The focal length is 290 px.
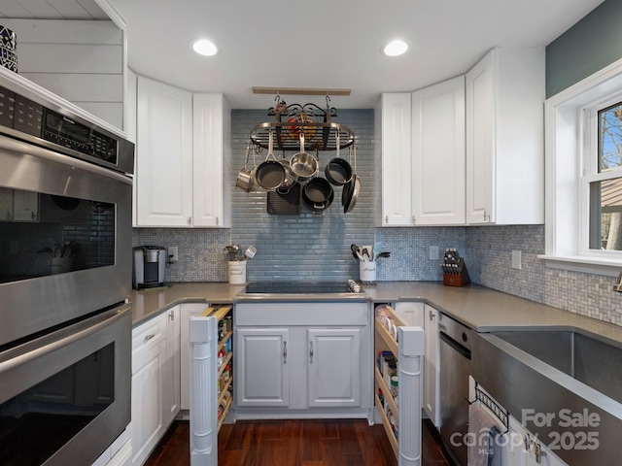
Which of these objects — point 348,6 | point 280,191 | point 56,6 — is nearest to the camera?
point 56,6

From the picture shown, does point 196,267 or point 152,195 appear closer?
point 152,195

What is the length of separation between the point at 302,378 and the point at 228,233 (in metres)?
1.29

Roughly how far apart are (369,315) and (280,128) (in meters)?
1.39

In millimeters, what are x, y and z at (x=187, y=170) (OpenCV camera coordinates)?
(-922, -467, 2145)

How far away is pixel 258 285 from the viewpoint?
91.0 inches

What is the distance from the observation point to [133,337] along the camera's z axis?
1.37 meters

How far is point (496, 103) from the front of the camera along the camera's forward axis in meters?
1.69

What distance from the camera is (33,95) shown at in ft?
2.31

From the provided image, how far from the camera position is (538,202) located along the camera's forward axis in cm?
168

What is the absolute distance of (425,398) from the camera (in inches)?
73.4

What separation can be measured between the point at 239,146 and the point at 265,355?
169 cm

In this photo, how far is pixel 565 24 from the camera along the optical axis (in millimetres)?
1493

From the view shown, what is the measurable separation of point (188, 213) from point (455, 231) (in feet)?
7.20

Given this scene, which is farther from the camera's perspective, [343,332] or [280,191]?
[280,191]

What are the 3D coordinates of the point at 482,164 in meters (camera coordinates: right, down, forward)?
(1.06, -0.42, 1.78)

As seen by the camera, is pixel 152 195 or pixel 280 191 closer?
pixel 152 195

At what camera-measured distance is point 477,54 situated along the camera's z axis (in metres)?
1.75

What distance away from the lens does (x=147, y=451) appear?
1527 millimetres

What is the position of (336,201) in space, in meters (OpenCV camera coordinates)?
(0.22, -0.27, 2.50)

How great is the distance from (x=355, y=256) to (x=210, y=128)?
60.3 inches

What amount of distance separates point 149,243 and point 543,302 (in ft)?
9.33

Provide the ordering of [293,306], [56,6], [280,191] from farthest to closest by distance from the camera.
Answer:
[280,191]
[293,306]
[56,6]
